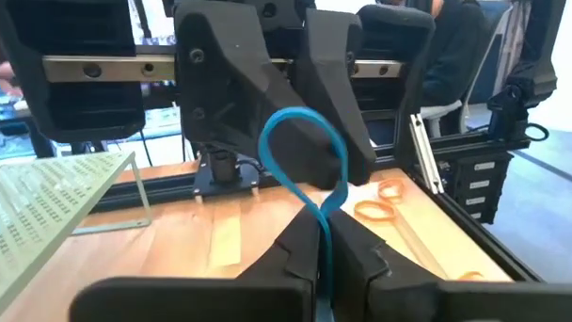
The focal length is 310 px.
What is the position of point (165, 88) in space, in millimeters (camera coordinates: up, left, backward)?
(34, 56, -143)

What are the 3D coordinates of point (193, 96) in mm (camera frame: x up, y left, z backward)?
(27, 38, -127)

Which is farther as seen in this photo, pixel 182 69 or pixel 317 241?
pixel 182 69

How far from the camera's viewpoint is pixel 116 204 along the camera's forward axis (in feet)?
1.886

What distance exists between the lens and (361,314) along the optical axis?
0.063m

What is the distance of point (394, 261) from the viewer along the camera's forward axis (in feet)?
0.213

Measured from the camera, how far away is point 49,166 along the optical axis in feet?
1.445

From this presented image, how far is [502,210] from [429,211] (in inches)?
61.70

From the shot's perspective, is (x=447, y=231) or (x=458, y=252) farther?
(x=447, y=231)

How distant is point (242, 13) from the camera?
117 mm

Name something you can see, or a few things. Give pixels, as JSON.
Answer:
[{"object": "blue rubber band", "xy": [341, 192]}]

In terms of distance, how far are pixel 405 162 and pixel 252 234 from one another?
0.341m

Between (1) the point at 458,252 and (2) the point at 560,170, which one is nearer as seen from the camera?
(1) the point at 458,252

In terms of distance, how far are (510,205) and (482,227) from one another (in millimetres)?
1624

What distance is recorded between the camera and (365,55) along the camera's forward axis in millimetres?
170

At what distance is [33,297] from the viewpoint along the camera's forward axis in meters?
0.401

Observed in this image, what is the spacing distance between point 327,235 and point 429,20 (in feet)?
0.448

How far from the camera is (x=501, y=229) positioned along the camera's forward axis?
1.549 meters
